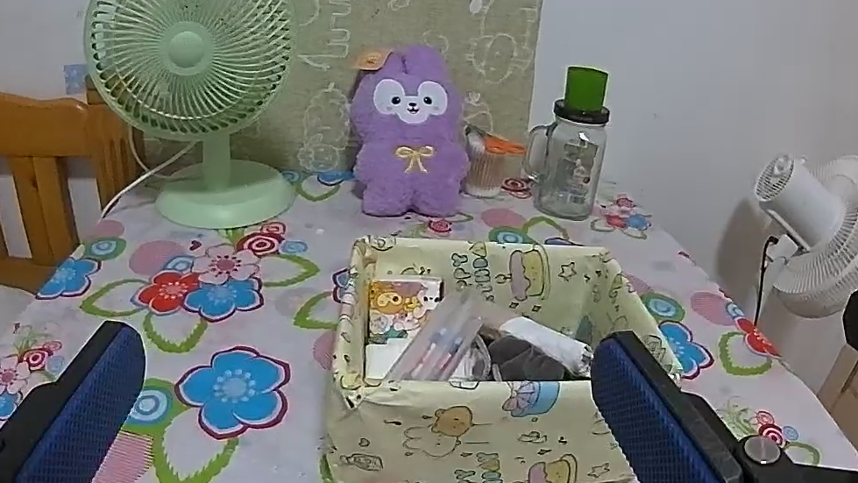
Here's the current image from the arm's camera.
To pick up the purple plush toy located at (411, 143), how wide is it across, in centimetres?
13.1 cm.
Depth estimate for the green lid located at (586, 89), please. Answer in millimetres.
605 mm.
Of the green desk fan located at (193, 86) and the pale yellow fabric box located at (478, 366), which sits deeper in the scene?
The green desk fan.
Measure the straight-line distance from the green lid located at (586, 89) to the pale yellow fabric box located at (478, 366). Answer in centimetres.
41.9 cm.
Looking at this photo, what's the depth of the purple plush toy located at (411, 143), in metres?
0.633 m.
